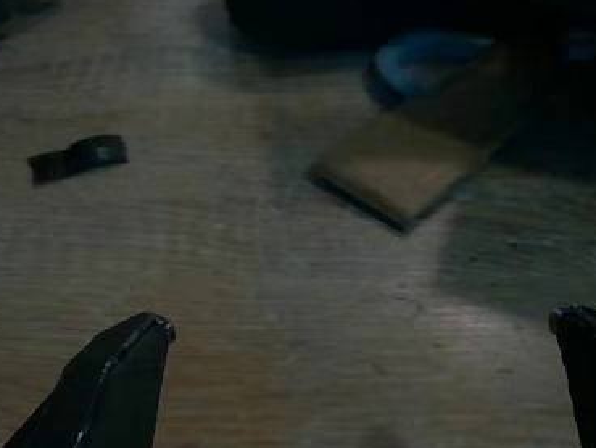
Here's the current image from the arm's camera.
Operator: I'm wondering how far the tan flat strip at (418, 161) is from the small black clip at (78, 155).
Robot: About 10 centimeters.
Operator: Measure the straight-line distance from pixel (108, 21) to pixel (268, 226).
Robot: About 16 centimeters.
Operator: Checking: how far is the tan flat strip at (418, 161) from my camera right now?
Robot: About 20 centimeters.
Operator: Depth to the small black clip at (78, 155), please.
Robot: About 20 centimeters.
